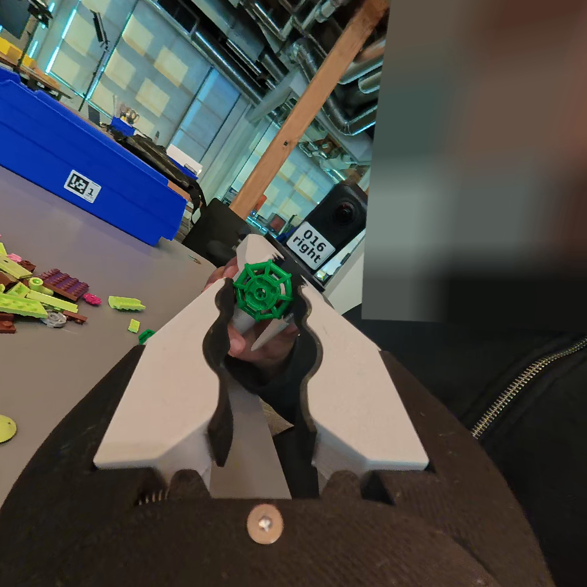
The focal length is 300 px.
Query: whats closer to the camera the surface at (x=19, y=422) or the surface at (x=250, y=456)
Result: surface at (x=19, y=422)
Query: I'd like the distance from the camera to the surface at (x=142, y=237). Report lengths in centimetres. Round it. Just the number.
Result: 51
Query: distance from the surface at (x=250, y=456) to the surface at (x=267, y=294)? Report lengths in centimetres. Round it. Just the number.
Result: 15
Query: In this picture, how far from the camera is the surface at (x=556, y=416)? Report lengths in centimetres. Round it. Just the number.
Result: 19
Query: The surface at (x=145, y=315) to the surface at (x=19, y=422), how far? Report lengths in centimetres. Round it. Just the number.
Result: 18
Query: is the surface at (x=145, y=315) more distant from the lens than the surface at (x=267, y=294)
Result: yes
